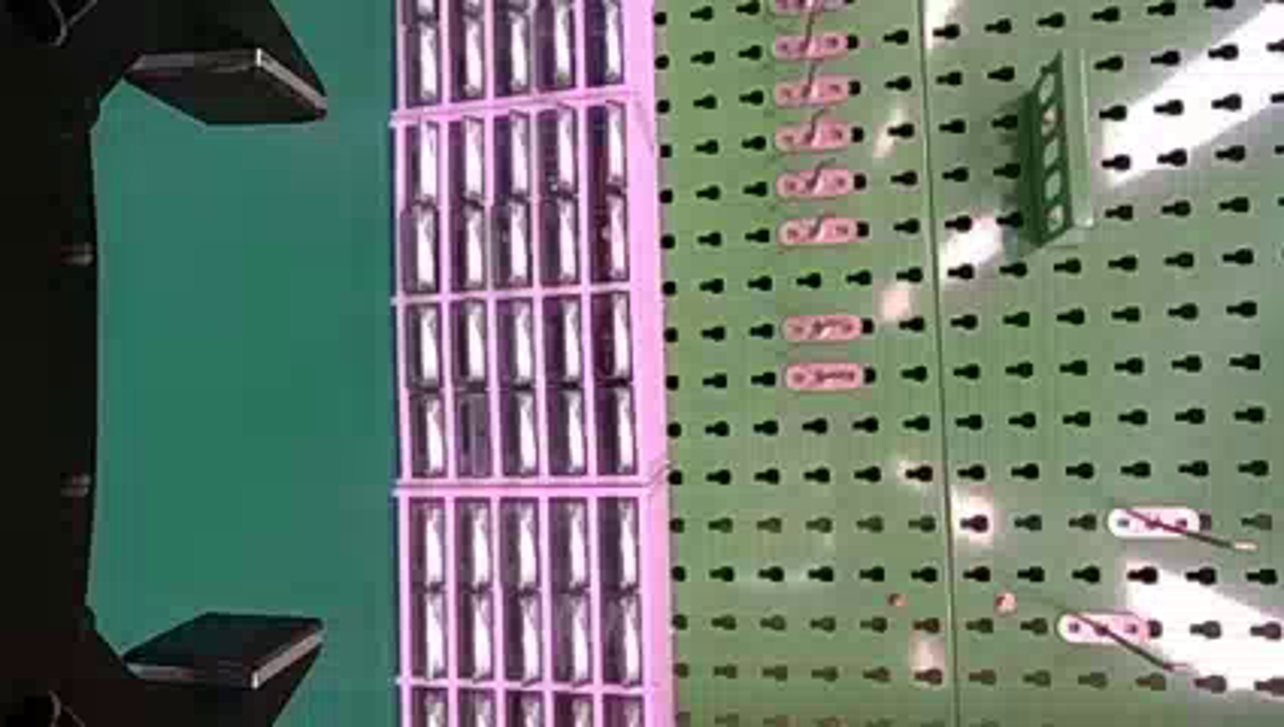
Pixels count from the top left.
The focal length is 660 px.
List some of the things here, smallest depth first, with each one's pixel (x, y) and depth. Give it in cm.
pink storage rack: [534, 513], 54.0 cm
green pegboard: [985, 434], 63.6 cm

